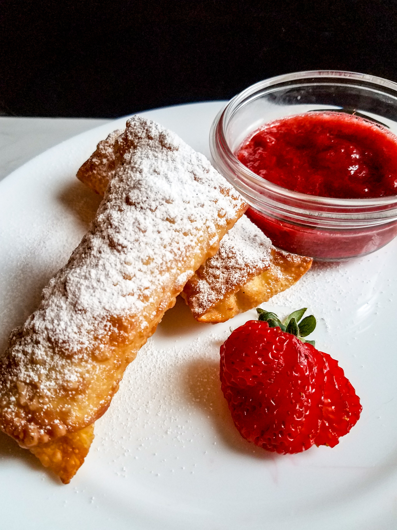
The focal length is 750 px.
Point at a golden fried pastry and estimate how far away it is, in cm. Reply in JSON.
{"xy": [229, 265], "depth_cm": 27.5}
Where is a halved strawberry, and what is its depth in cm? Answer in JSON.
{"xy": [284, 386], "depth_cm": 24.2}
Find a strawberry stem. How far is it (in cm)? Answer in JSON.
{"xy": [291, 323], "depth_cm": 26.6}
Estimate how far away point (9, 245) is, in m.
0.305
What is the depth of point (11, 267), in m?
0.296
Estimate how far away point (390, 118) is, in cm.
34.1
